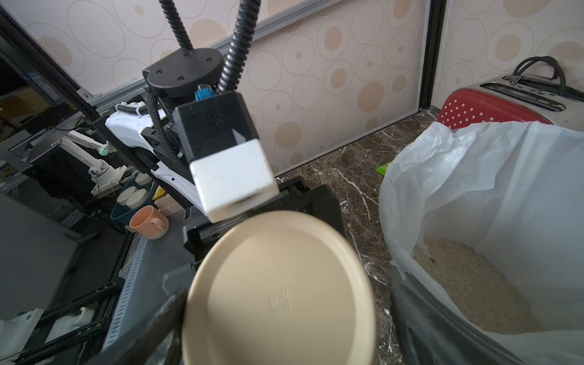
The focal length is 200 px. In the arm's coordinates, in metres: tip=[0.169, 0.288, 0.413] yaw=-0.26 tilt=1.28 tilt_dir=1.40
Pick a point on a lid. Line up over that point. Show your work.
Lid: pixel (278, 294)
Going straight down, the gripper lands at: (292, 298)
Offset right in the image ≈ -0.002 m
Offset up in the image ≈ -0.003 m
Image right, in the arm's axes = (cos(yaw), sin(yaw)) = (cos(-0.26), sin(-0.26)) = (0.966, -0.257)
Image up, in the arm's axes = (-sin(yaw), cos(yaw)) = (0.257, 0.966)
Move = offset right × image right + offset up × image up = -0.002 × (0.966, -0.257) + (-0.003) × (0.257, 0.966) = (-0.003, -0.002) m
Goal = tip + move = (0.169, 0.288) + (-0.003, -0.002) = (0.166, 0.286) m
Distance to move = √((-0.003)² + (-0.002)²) = 0.004 m
Already lined up (within 0.02 m)? 0.004 < 0.02, so yes
